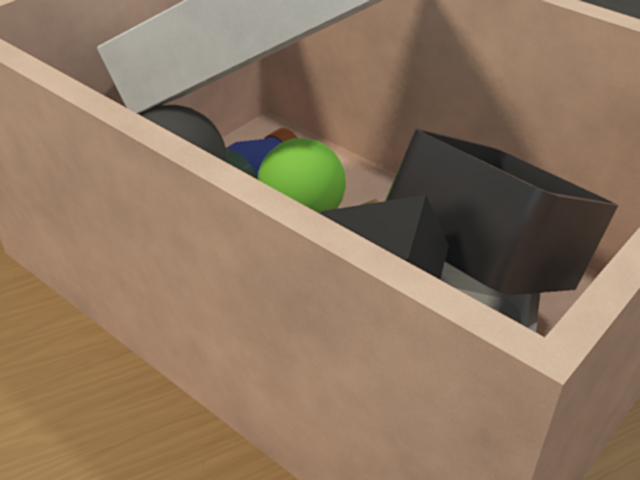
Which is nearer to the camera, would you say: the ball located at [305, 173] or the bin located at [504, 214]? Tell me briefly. That would be the bin.
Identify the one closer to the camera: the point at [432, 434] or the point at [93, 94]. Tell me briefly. the point at [432, 434]
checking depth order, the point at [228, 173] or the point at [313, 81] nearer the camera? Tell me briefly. The point at [228, 173] is closest.
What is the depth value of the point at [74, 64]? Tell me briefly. It's about 503 mm away.
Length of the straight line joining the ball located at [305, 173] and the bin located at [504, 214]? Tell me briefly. The distance is about 152 mm.
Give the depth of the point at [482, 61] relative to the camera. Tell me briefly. That's 507 mm.
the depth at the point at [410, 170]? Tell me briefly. About 401 mm from the camera.
